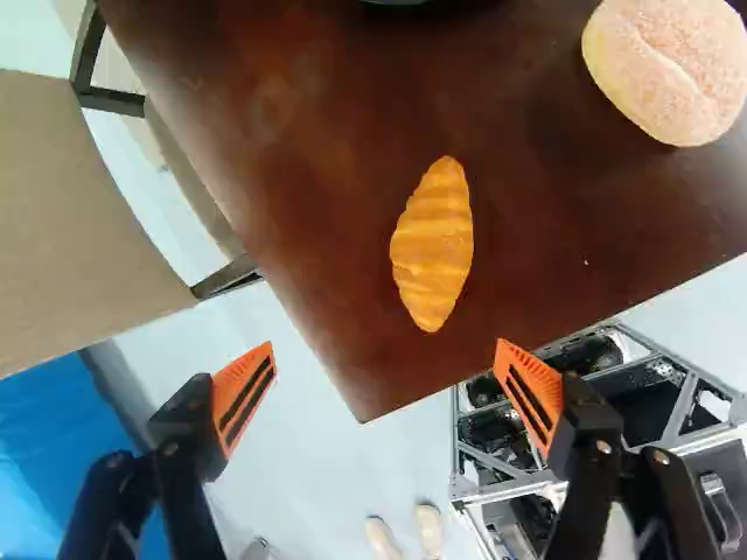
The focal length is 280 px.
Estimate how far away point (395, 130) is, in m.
0.24
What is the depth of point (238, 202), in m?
0.29
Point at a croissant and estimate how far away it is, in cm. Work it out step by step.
Pixel: (434, 246)
Edges: (431, 165), (431, 333)
Span in the image = 333 - 165 = 168 px
Real span ≈ 13.9 cm
Distance = focal length * real span / span in the image = 280 * 13.9 / 168 = 23.2 cm
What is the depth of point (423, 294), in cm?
22.7
